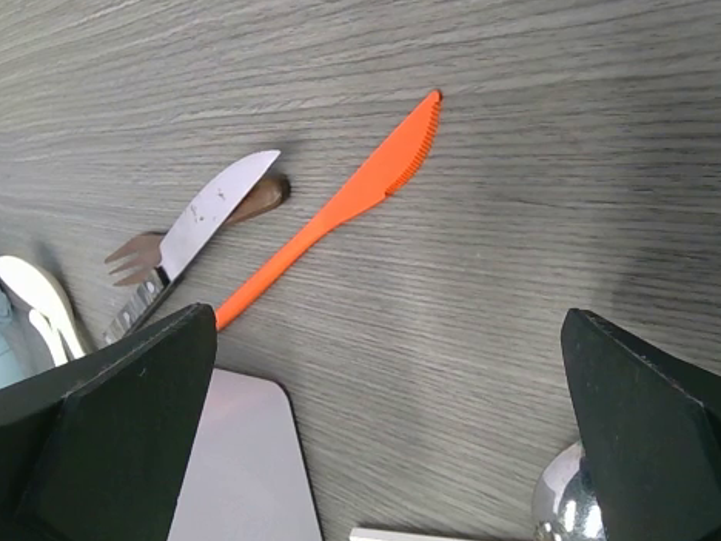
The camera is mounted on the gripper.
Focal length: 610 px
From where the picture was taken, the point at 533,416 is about 18.1 centimeters away.
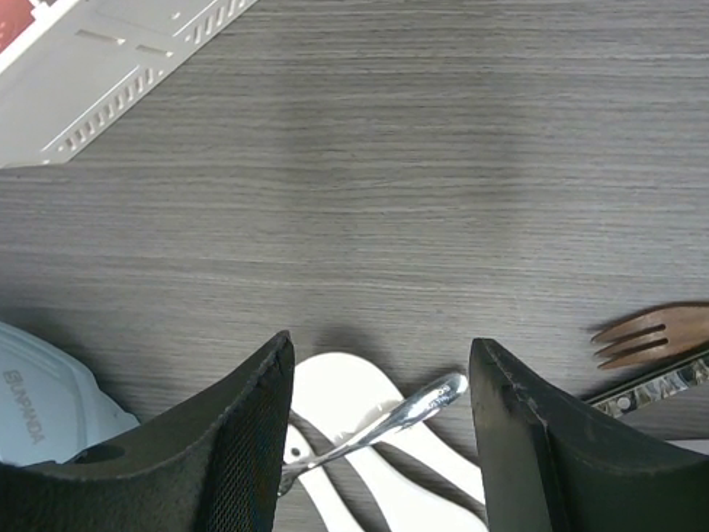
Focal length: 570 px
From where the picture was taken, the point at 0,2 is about 19.3 centimeters away.
